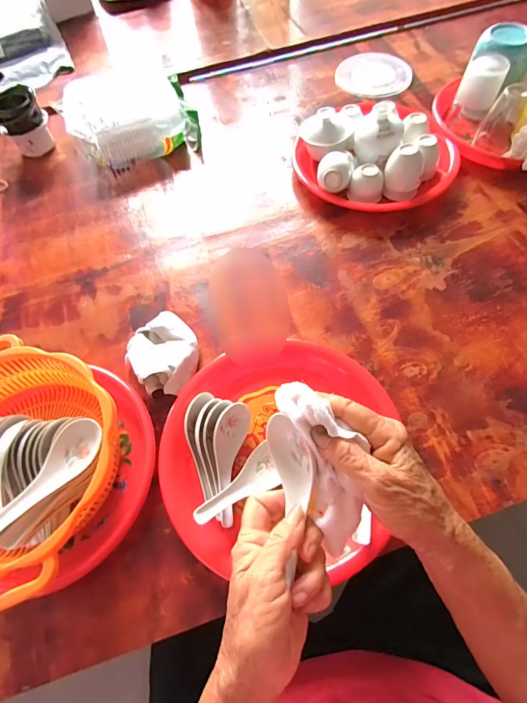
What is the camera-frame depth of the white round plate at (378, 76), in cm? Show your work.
Edge pixels: (334, 75), (413, 75)
Real size across the line of sight ≈ 15.4 cm
Size in the image = 413 - 334 = 79 px
Focal length ≈ 370 px
Distance = focal length · real size / size in the image = 370 · 15.4 / 79 = 72.1 cm
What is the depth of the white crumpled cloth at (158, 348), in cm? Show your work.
Edge pixels: (137, 329), (184, 386)
Real size across the line of sight ≈ 9.2 cm
Size in the image = √((184 - 137)² + (386 - 329)²) = 74 px
Distance = focal length · real size / size in the image = 370 · 9.2 / 74 = 46.0 cm
